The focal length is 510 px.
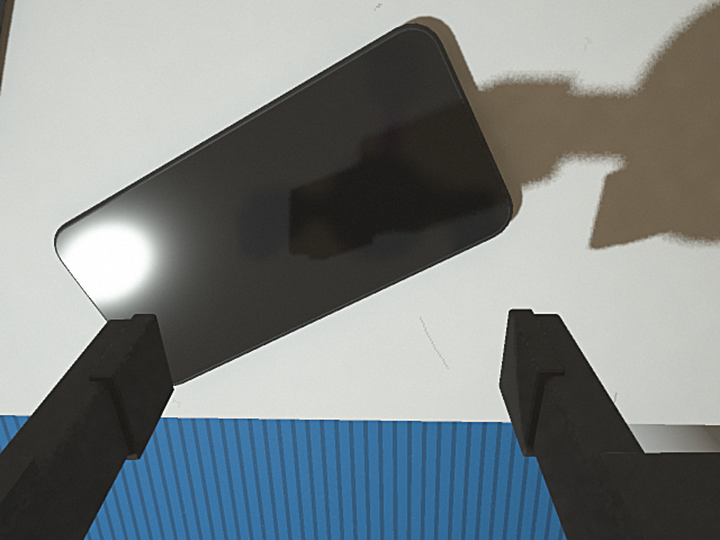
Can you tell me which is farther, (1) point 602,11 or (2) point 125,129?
(2) point 125,129

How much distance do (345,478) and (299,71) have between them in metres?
0.960

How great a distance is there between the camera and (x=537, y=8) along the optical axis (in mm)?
161

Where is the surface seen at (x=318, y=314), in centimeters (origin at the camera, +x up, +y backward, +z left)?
(-1.7, -19.3, 1.6)

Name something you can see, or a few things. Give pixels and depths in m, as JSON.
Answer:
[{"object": "phone", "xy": [296, 207], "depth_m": 0.179}]

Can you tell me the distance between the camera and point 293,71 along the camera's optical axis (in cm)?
17.1

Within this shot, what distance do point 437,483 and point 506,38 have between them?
970 millimetres

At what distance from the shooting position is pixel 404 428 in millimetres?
954

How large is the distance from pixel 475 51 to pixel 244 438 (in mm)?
946

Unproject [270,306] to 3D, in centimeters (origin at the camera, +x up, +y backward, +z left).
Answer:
(-1.4, -19.3, 3.4)

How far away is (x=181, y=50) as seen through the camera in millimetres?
171

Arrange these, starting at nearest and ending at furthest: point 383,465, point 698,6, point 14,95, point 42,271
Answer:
point 698,6, point 14,95, point 42,271, point 383,465

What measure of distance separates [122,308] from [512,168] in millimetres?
155

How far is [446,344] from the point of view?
0.204 metres

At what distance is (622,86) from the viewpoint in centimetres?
16.7

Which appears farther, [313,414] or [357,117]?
[313,414]

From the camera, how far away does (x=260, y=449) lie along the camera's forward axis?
0.992 m

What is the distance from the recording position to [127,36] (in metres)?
0.171
